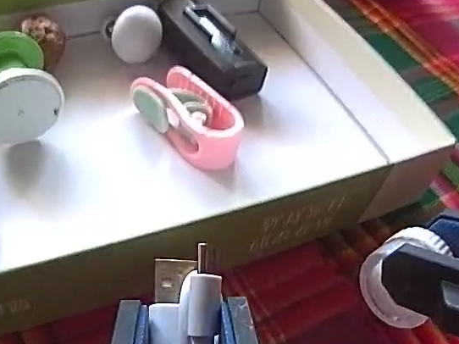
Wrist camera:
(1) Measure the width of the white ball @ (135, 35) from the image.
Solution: 2.5 cm.
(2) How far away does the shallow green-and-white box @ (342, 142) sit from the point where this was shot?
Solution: 21.8 cm.
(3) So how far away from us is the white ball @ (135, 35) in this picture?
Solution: 22.2 cm.
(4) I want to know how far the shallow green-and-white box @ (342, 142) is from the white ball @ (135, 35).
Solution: 10.1 cm.
